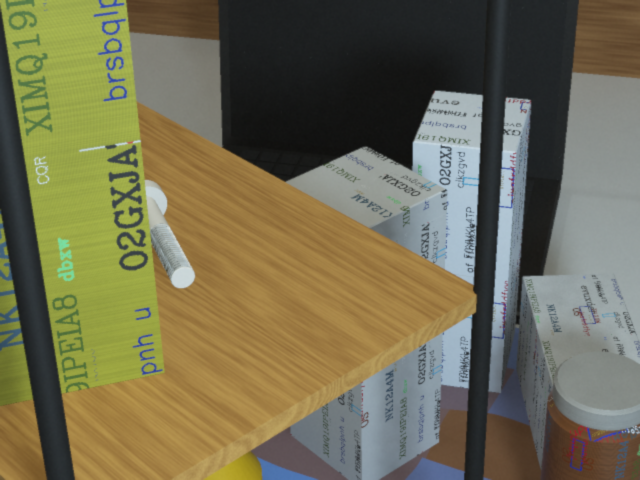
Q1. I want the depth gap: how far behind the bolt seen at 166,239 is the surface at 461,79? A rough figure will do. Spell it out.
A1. fifty-two centimetres

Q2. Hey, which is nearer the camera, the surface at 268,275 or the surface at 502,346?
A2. the surface at 268,275

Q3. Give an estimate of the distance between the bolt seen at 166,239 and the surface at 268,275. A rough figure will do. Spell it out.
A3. five centimetres

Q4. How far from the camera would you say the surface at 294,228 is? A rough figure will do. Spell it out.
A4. seventy centimetres

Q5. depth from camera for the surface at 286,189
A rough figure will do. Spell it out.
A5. seventy-three centimetres

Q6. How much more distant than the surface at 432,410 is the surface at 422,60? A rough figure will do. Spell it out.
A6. twenty-seven centimetres

